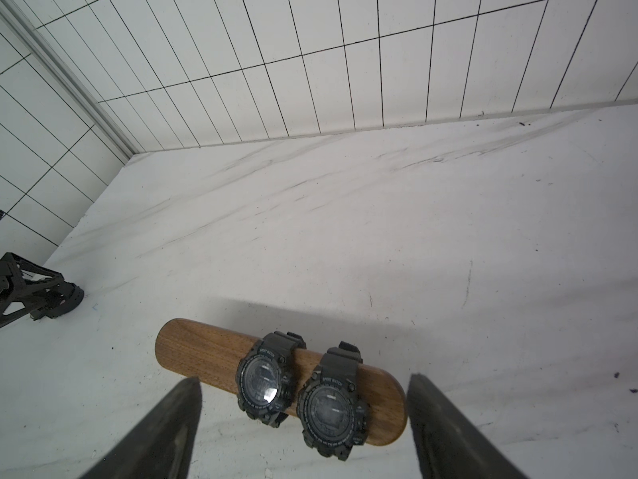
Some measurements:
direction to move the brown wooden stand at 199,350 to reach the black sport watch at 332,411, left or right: right
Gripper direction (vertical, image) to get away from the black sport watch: up.
